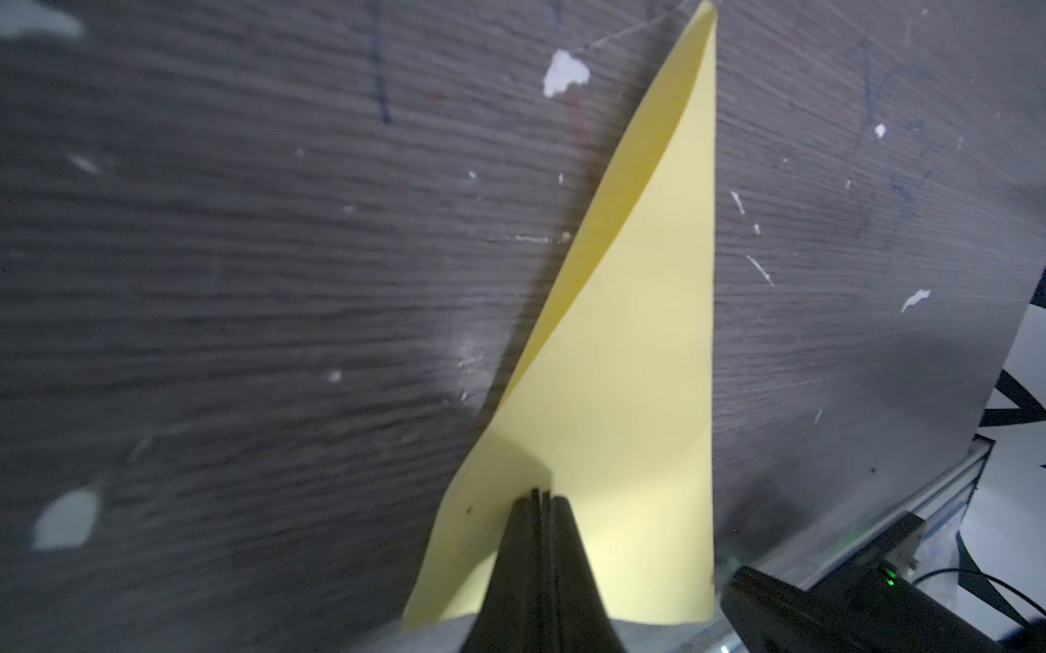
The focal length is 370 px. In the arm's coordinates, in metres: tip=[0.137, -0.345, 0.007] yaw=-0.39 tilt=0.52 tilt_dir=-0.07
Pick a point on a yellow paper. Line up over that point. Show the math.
Yellow paper: at (597, 431)
Going straight down, the gripper lands at: (527, 524)
Error right in the picture ≈ 0.016 m
Error up in the picture ≈ 0.024 m
Picture right, in the arm's axes = (cos(yaw), sin(yaw)) = (cos(-0.39), sin(-0.39)) = (0.925, -0.380)
Picture up, in the arm's axes = (-sin(yaw), cos(yaw)) = (0.380, 0.925)
Move = error right × picture right + error up × picture up = 0.016 × (0.925, -0.380) + 0.024 × (0.380, 0.925) = (0.024, 0.016) m
New position = tip + move = (0.137, -0.345) + (0.024, 0.016) = (0.161, -0.329) m
Length of the move = √(0.024² + 0.016²) = 0.029 m
Lined up before the move (within 0.02 m)? 0.029 ≥ 0.02, so no
